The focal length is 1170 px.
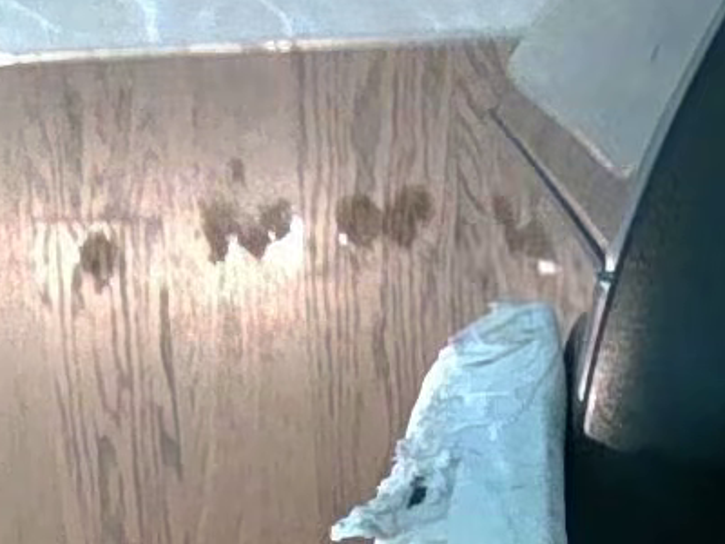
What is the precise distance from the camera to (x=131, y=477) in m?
1.05

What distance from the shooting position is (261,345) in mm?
973

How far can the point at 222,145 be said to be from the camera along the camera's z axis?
973mm

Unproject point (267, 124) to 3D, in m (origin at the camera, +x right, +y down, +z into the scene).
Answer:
(-0.068, -0.111, 0.952)

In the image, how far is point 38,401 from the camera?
108.7cm

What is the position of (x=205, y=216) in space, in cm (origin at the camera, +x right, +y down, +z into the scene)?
(-12.0, -4.1, 98.6)

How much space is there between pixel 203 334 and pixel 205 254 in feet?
0.21

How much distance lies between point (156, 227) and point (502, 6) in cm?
34.5

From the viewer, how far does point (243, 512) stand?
99.9 centimetres

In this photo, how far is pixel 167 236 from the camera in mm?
1005

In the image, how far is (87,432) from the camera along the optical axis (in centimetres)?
106.5

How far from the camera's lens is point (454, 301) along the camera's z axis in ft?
2.89

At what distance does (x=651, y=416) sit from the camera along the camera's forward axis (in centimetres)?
12.0

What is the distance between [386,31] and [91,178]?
0.29 metres

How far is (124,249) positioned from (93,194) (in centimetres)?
5.2

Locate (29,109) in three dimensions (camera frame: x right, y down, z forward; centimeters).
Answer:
(-26.8, -13.0, 105.8)
